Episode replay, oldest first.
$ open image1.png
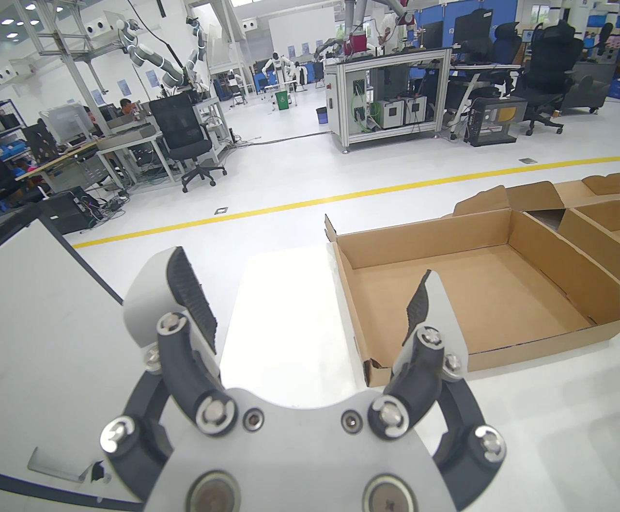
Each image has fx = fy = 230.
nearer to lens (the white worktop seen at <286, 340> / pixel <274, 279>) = the white worktop seen at <286, 340>
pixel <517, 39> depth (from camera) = 2.49 m
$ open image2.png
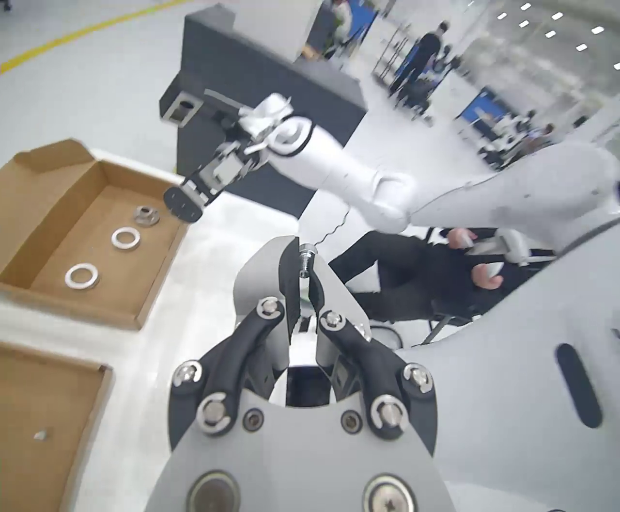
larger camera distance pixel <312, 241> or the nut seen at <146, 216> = pixel <312, 241>
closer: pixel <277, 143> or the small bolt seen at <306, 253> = the small bolt seen at <306, 253>
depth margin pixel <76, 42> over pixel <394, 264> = 0.67 m
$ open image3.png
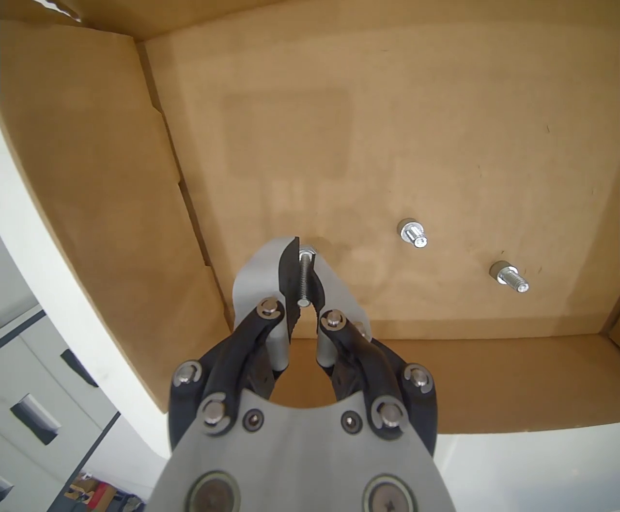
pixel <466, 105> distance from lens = 0.11 m
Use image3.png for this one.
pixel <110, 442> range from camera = 2.12 m
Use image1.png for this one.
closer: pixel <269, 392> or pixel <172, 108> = pixel <269, 392>
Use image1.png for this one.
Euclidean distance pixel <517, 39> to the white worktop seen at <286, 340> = 4.51 m
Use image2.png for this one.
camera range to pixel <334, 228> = 1.90 m
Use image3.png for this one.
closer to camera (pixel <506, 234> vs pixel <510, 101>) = pixel <510, 101>
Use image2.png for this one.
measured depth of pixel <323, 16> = 2.63 m
